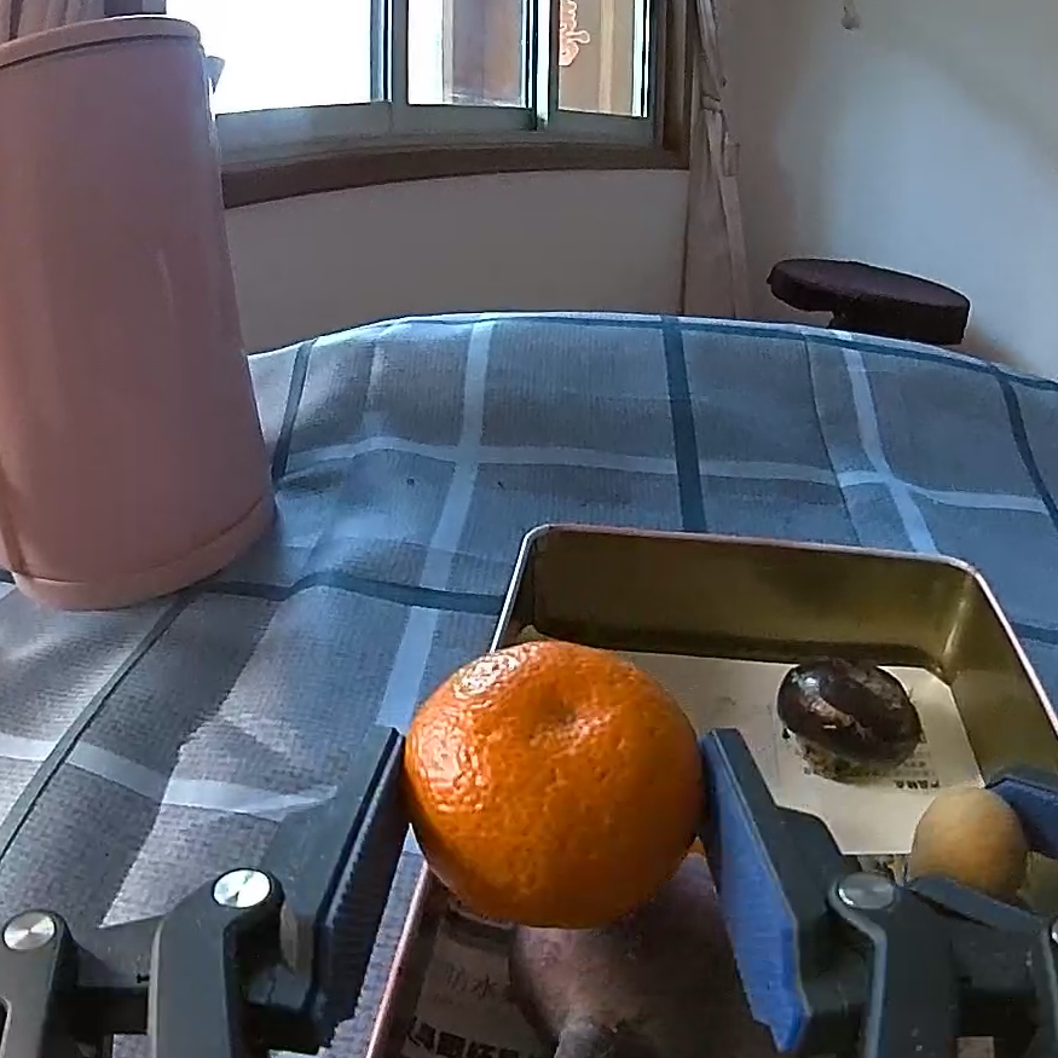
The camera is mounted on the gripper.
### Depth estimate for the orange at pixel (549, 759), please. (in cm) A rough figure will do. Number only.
10

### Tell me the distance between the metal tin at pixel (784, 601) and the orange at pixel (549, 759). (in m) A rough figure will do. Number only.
0.16

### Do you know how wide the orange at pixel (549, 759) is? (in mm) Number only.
43

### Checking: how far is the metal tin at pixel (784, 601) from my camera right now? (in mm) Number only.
236

